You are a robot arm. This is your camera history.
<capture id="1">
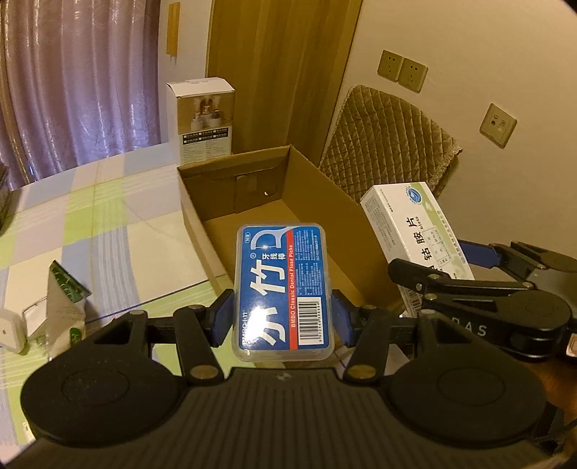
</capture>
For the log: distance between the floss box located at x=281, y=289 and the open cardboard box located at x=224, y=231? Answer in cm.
35.6 cm
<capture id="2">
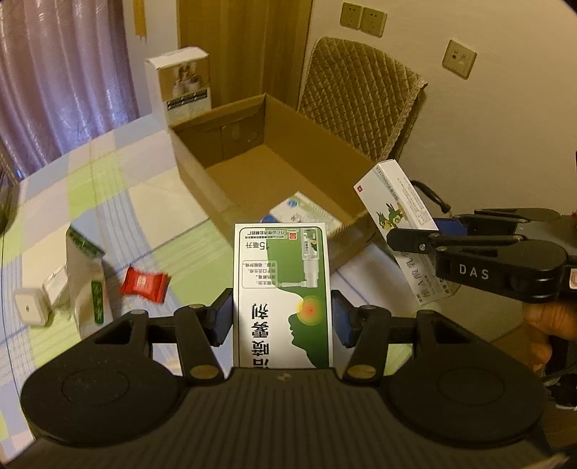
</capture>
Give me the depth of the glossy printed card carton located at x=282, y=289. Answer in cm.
14.5 cm
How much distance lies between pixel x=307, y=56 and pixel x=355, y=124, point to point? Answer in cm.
36.4 cm
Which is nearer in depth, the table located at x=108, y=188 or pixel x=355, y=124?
the table located at x=108, y=188
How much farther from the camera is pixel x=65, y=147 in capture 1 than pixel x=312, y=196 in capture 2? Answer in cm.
57.3 cm
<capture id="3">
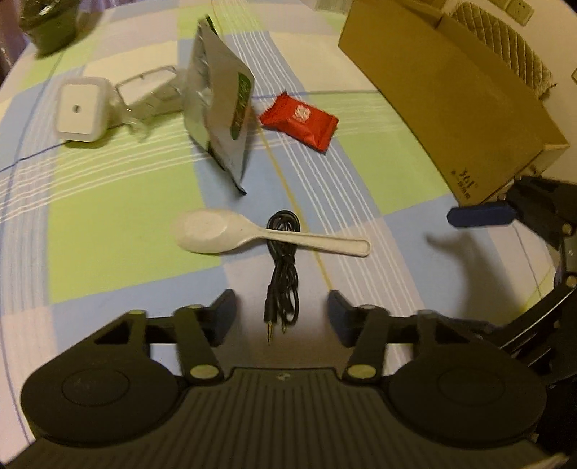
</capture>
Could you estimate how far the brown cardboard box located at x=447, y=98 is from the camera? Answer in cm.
22.8 cm
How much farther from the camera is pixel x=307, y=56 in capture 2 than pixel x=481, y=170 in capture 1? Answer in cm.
32.2 cm
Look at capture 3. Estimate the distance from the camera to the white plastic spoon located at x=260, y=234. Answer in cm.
18.6 cm
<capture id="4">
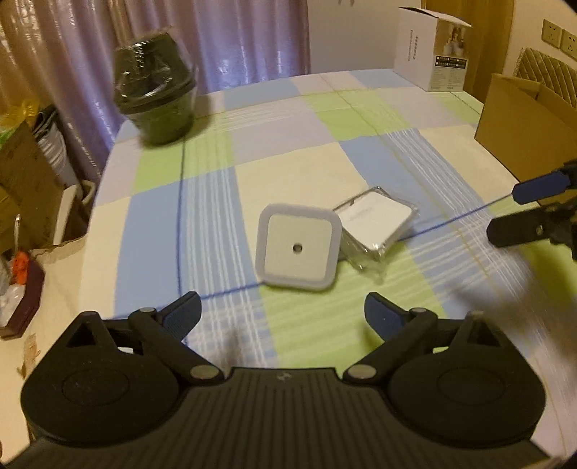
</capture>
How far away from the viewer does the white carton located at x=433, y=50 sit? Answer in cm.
40.1 cm
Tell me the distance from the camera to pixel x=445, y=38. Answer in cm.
37.5 cm
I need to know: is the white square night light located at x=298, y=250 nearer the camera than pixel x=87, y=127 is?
yes
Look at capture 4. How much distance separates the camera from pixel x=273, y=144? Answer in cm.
36.2 cm
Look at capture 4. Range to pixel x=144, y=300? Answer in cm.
22.5 cm
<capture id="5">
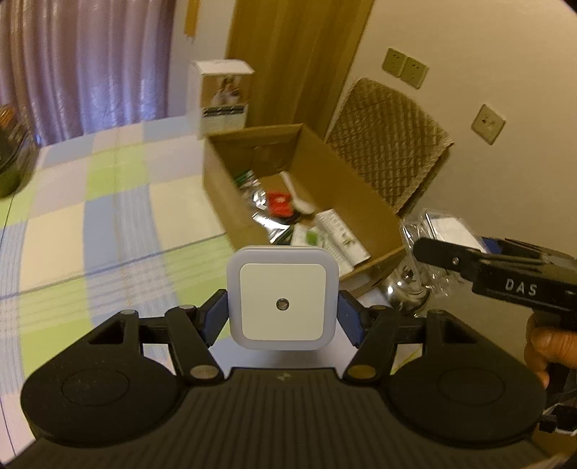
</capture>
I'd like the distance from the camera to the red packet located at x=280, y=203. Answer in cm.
51.9 cm
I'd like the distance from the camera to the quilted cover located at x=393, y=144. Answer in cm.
78.7 cm
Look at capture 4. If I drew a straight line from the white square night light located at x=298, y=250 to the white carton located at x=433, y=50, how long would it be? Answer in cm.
52.3 cm
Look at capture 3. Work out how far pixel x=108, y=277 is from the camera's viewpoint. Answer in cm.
16.7 cm
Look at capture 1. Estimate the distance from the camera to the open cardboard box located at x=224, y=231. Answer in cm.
48.3 cm
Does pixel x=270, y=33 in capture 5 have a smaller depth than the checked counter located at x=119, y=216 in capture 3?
no
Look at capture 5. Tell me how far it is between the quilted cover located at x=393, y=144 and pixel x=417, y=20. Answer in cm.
45.7 cm
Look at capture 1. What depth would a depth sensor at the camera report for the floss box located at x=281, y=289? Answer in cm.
14.5 cm
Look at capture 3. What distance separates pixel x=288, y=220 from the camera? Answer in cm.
20.7 cm
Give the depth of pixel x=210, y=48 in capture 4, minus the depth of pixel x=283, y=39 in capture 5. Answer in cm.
41.5 cm
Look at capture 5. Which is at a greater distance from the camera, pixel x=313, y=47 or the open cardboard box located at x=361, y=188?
pixel x=313, y=47
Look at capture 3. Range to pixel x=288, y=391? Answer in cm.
5.5 cm
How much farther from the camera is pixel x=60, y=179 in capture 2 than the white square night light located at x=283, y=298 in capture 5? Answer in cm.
34.4 cm
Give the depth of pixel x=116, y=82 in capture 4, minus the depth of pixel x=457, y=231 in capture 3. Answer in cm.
3.8 cm
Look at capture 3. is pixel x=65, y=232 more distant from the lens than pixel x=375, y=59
no
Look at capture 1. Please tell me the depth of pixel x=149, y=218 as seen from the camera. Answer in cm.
47.6 cm
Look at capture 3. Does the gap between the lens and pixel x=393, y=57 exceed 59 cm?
no
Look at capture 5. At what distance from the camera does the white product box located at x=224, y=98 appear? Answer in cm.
58.4 cm
